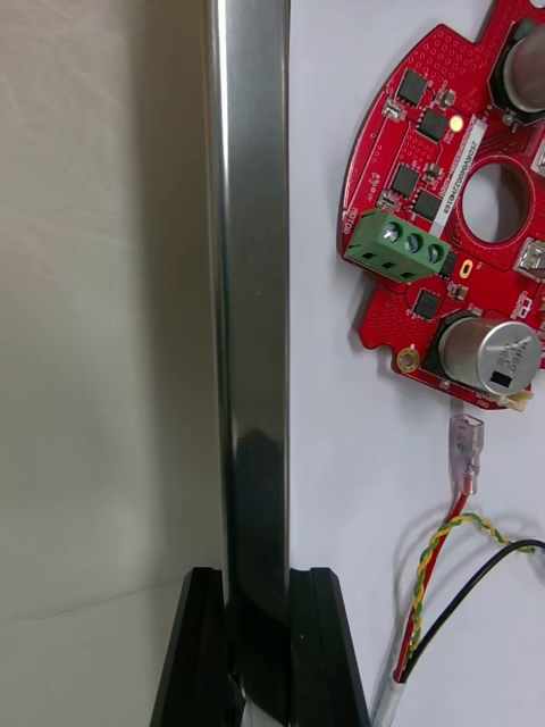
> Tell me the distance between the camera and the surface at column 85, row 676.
~119 millimetres
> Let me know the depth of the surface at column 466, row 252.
~126 millimetres
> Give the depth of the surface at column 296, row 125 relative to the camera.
~106 millimetres
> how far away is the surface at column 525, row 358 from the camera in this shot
~120 millimetres
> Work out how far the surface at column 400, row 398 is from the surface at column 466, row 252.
~45 millimetres
